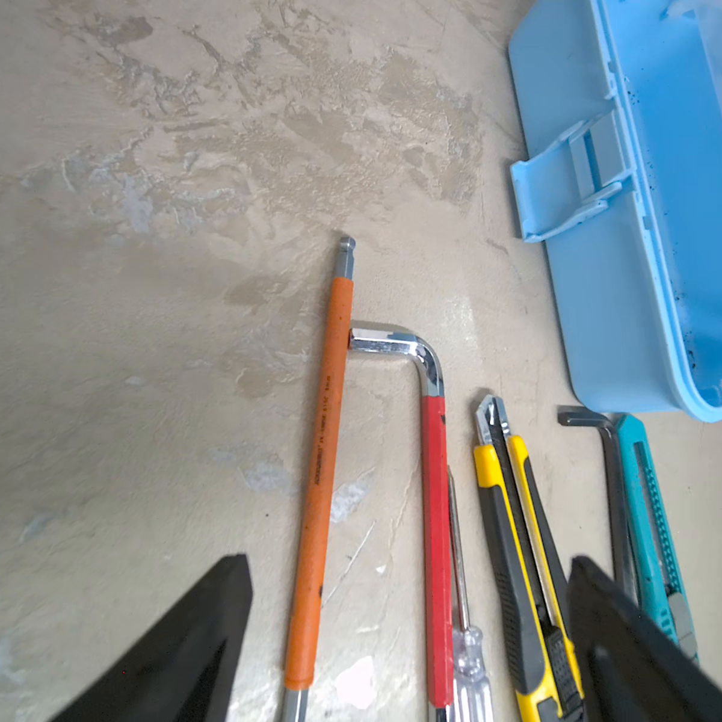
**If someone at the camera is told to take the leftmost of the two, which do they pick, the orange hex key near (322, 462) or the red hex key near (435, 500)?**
the orange hex key

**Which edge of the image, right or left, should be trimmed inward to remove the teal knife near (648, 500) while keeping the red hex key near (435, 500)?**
right

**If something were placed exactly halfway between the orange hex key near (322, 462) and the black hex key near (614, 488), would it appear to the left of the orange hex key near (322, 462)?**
no

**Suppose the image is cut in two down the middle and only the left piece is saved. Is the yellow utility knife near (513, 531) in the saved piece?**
no

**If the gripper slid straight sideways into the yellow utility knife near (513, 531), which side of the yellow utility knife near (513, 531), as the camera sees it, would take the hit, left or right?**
left

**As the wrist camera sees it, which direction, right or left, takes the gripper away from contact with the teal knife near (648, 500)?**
left

